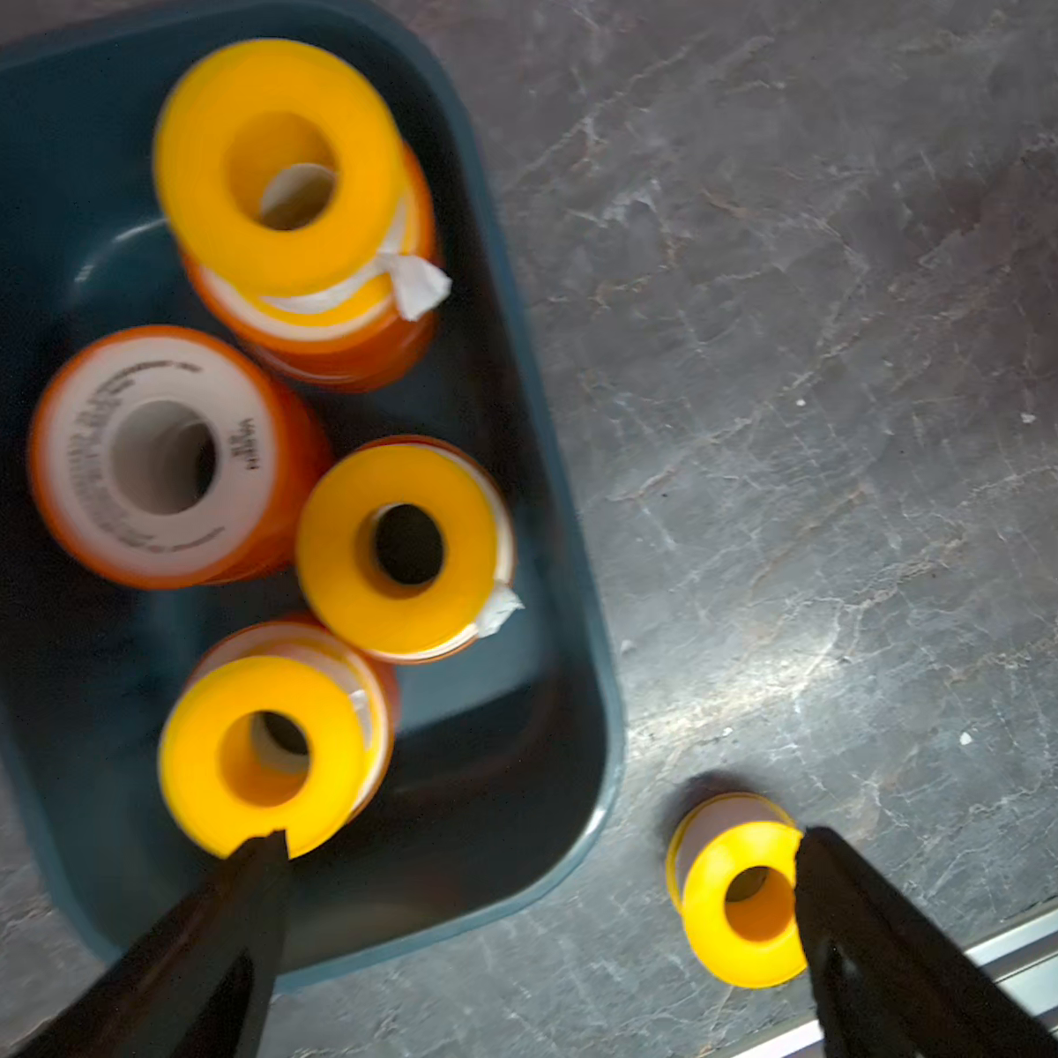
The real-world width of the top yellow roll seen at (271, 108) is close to 5.9 cm.
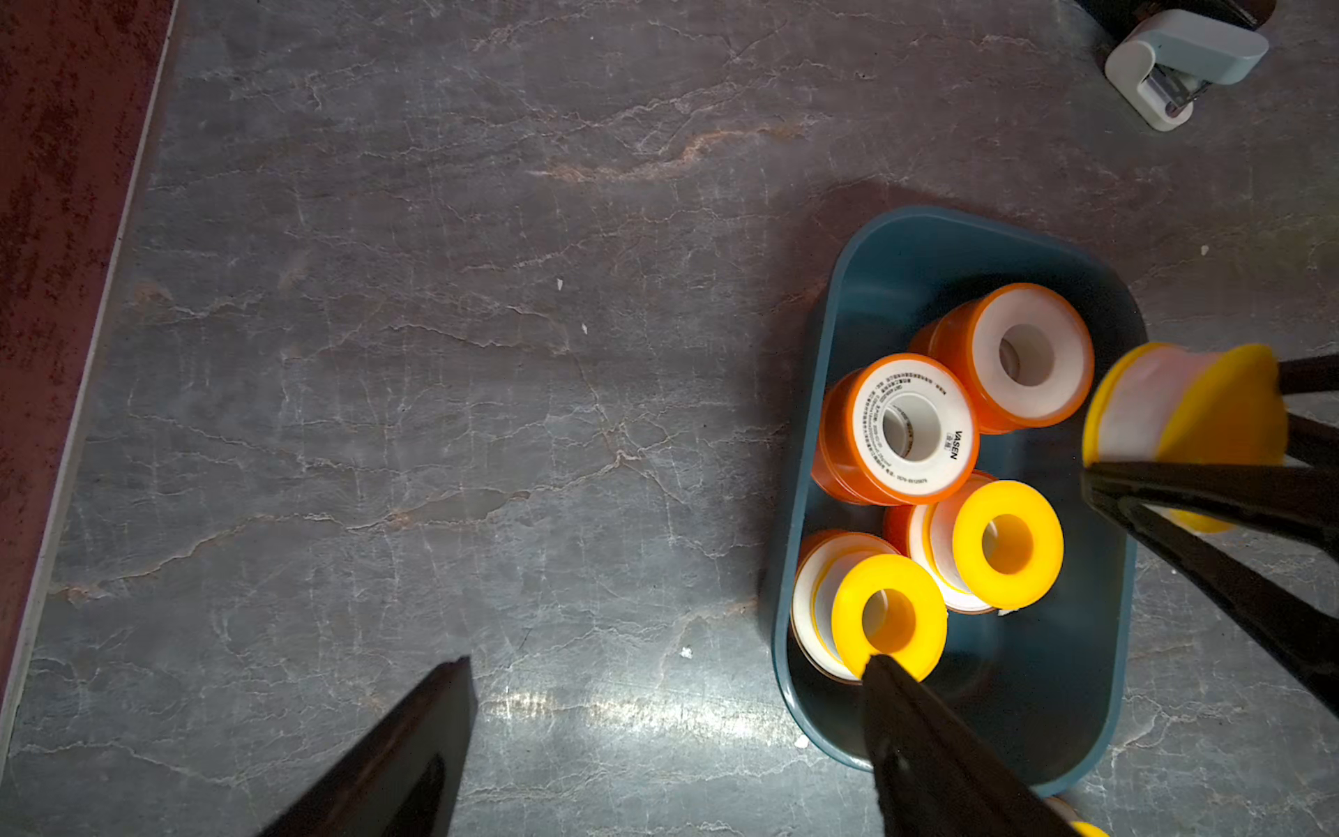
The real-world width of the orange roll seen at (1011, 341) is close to 7.2 cm.
